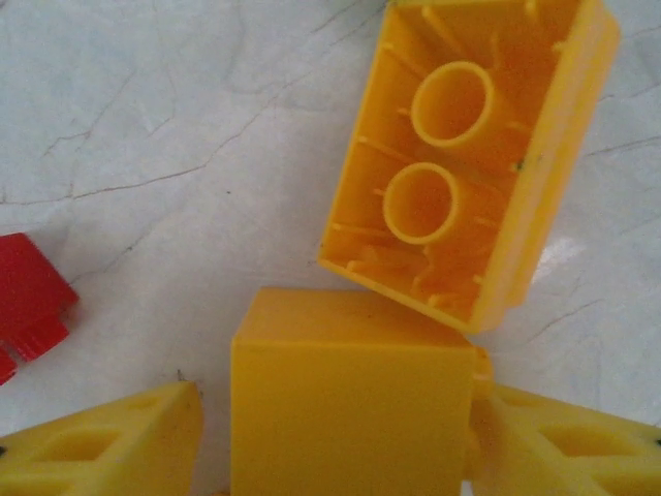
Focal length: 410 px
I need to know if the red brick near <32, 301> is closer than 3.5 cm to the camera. no
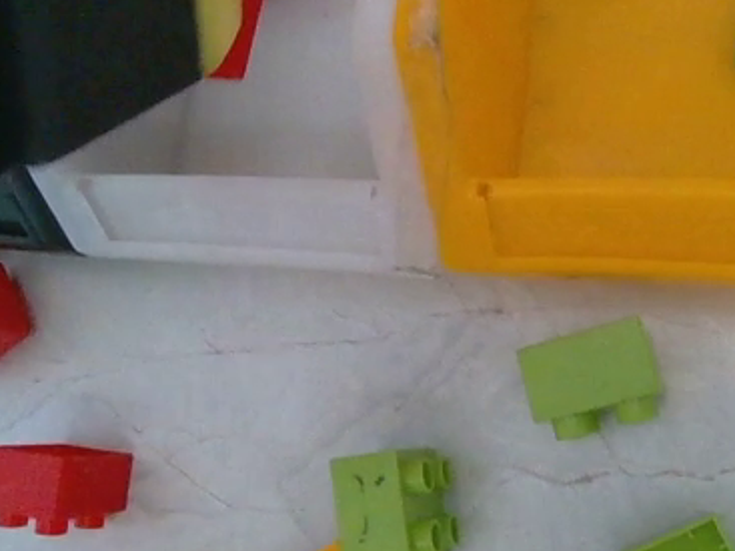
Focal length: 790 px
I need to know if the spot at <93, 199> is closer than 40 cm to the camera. yes
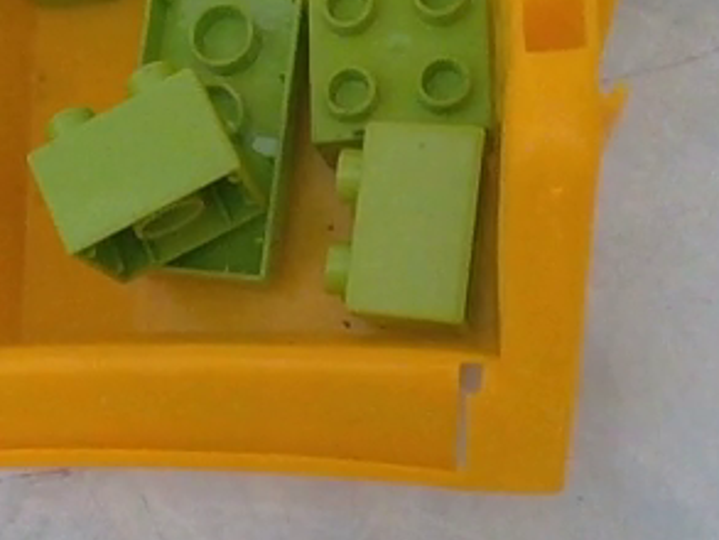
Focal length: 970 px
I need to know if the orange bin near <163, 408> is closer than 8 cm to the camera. no
